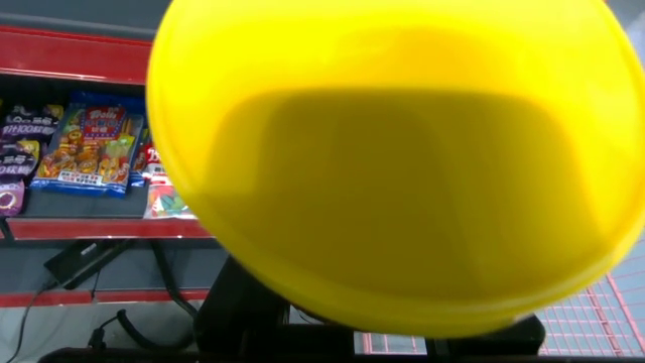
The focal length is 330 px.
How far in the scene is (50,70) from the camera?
27.4cm

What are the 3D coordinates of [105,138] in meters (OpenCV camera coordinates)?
(-0.434, -0.093, 0.660)

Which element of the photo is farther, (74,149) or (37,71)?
(74,149)

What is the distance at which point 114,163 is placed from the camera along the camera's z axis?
0.643 m

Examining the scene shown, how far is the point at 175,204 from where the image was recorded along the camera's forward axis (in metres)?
0.650

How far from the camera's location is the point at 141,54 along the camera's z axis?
293 millimetres

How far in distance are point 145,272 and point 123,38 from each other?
844mm

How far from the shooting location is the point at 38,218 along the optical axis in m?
0.602

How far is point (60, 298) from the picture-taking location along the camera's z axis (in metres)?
0.905

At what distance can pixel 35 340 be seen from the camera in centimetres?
88.9

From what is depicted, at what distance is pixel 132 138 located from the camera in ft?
2.218

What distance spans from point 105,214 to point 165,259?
1.326ft

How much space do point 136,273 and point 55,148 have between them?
1.513 feet

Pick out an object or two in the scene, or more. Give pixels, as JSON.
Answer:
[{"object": "round yellow lid", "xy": [392, 160]}]

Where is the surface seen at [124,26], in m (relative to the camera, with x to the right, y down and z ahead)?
(-0.180, -0.145, 0.299)

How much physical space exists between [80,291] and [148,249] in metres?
0.199

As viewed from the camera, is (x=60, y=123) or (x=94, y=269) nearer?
(x=60, y=123)

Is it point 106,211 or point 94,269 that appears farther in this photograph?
point 94,269
